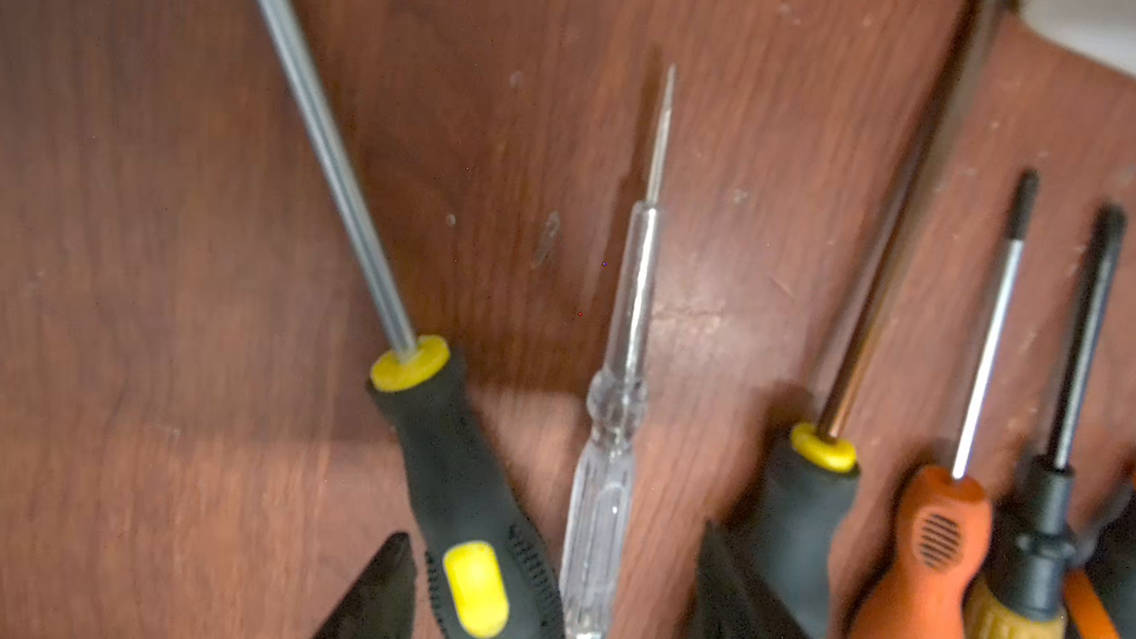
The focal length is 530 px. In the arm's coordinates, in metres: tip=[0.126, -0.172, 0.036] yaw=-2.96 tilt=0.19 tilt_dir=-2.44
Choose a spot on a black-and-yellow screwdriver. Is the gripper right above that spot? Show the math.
Black-and-yellow screwdriver: pixel (464, 499)
Spot straight below the gripper: (535, 436)
Offset right in the image: about -0.017 m
Offset up in the image: about 0.004 m
Image right, in the arm's axes = (cos(yaw), sin(yaw)) = (cos(-2.96), sin(-2.96)) = (-0.984, -0.181)
Image up, in the arm's axes = (-sin(yaw), cos(yaw)) = (0.181, -0.984)
Move = offset right * image right + offset up * image up = -0.017 * (-0.984, -0.181) + 0.004 * (0.181, -0.984) = (0.017, -0.001) m
Target = tip + move = (0.126, -0.172) + (0.017, -0.001) = (0.143, -0.173) m
Length of the move = sqrt(0.017^2 + (-0.001)^2) = 0.017 m
Lined up (within 0.02 m)? 0.017 < 0.02, so yes
